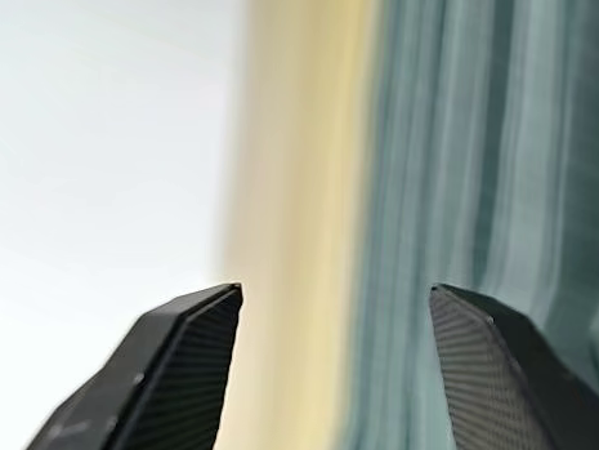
<question>From the camera's point of view, how much farther is the point at [428, 270] than the point at [206, 308], in inches? Digits only.</question>
<answer>4.3</answer>
<question>Depth of the point at [114, 359] from the viewer, in inches? Digits only.</question>
<answer>2.6</answer>
<question>depth from camera for the point at [521, 350]
Measure in inches. Digits only.</question>
<answer>2.4</answer>
